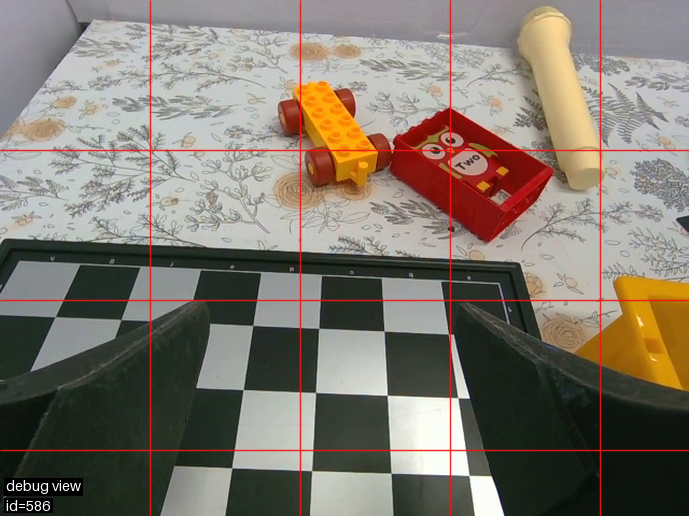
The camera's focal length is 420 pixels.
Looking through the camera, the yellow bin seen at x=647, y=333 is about 17.1 cm away.
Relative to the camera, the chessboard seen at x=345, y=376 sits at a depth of 21.3 cm.
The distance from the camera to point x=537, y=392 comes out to 8.9 cm.
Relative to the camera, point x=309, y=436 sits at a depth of 19.5 cm.
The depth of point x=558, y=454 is 8.1 cm.
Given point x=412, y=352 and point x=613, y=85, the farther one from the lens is point x=613, y=85.
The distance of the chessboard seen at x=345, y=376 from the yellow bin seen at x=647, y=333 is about 13.4 cm.
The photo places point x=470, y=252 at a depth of 29.1 cm.
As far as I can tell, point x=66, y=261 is 24.6 cm from the camera.
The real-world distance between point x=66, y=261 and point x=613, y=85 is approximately 51.5 cm.
